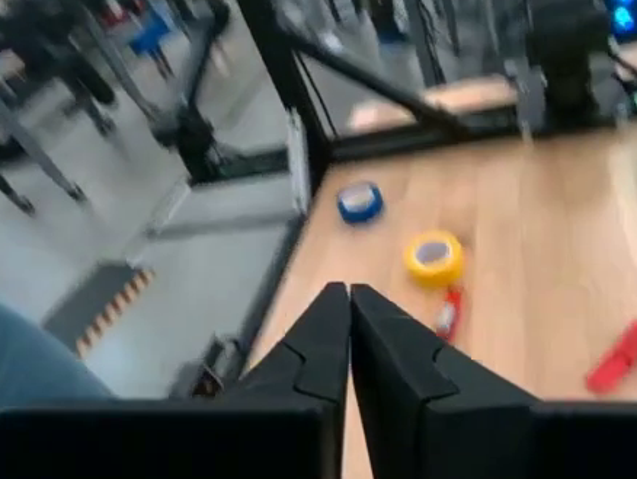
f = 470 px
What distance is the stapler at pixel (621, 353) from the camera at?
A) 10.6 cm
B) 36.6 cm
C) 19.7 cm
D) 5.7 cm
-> B) 36.6 cm
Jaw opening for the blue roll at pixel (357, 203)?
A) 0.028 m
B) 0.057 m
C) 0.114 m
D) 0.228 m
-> B) 0.057 m
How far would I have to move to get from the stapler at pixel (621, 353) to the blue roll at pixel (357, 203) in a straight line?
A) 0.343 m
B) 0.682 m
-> A) 0.343 m
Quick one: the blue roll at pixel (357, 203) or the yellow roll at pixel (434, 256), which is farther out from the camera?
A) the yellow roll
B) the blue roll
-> B) the blue roll
